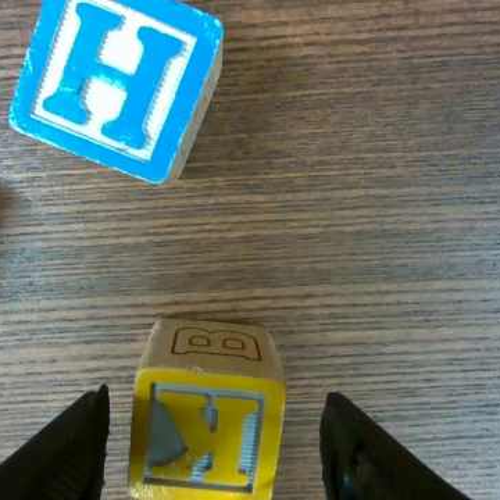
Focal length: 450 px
If I stand where the camera is, which way do I move my hand to go from the yellow-faced cube near x=209, y=393 to the blue cube near x=122, y=67, left or right? Left.
Turn the image a quarter turn anticlockwise: which of the yellow-faced cube near x=209, y=393 or the blue cube near x=122, y=67 is then nearer the right-hand edge? The yellow-faced cube.
Is the blue cube near x=122, y=67's pixel x-coordinate less than half the image width? Yes.
